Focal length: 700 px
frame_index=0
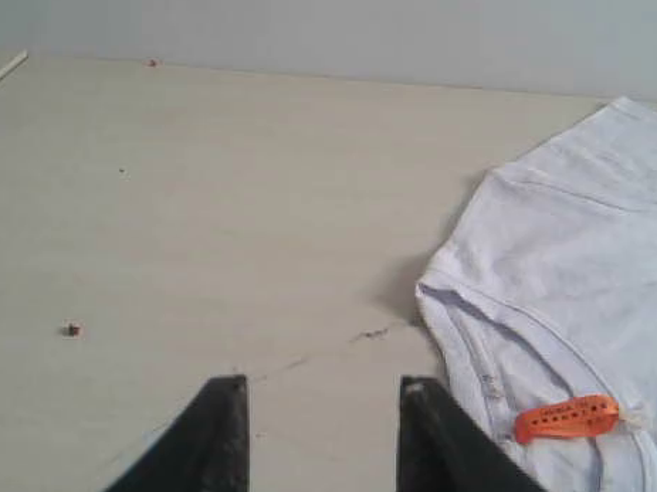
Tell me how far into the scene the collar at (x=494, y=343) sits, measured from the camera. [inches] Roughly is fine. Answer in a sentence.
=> I'd say 15 inches.
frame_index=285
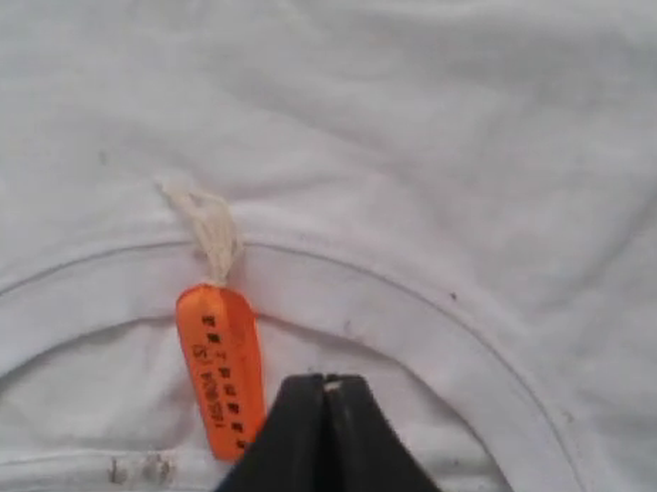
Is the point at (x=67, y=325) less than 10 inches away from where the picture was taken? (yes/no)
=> yes
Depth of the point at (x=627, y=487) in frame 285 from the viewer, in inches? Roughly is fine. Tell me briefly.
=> Somewhere near 7 inches.
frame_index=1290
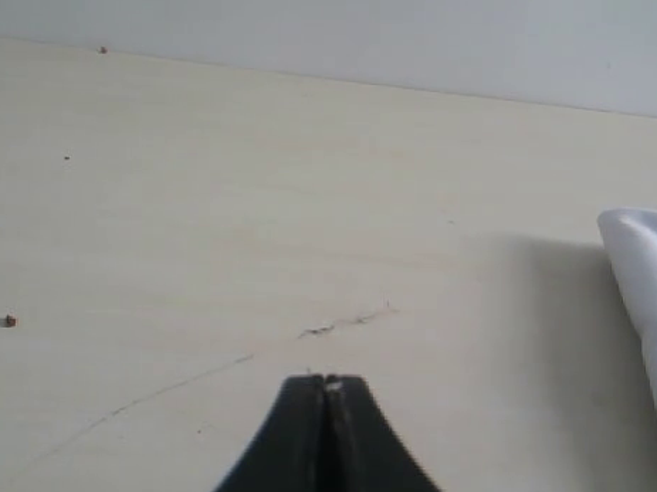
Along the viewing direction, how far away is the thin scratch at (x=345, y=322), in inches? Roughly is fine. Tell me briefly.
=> Roughly 15 inches.
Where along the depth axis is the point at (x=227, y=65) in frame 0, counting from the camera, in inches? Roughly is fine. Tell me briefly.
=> Approximately 26 inches.
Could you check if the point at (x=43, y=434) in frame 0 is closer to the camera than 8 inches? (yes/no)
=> no
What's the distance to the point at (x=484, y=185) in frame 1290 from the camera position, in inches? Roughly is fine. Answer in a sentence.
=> The camera is 21 inches from the point at (x=484, y=185) in frame 1290.
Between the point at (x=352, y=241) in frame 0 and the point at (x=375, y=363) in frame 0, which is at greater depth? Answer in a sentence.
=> That would be the point at (x=352, y=241) in frame 0.
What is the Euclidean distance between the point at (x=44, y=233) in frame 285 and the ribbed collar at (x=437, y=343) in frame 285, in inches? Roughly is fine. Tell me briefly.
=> approx 4 inches
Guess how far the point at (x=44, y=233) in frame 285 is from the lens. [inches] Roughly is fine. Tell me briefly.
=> 7 inches from the camera.
